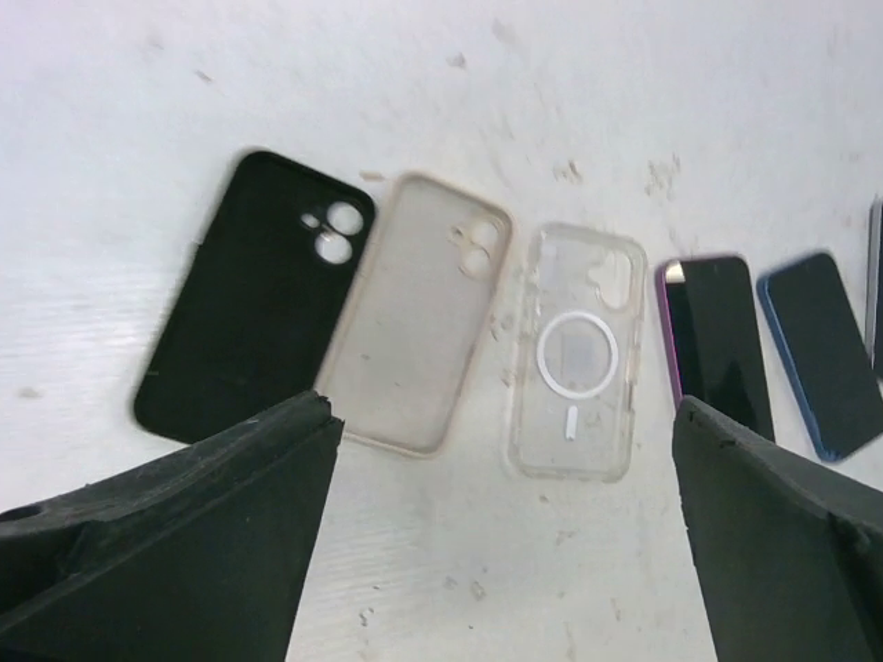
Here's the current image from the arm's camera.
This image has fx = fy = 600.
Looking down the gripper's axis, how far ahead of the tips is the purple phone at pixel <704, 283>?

20.1 centimeters in the pointing direction.

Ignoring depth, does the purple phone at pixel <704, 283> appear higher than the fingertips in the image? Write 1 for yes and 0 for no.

1.

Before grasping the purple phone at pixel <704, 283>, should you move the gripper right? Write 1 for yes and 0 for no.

1

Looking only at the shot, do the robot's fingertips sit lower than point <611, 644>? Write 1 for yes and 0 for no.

0.

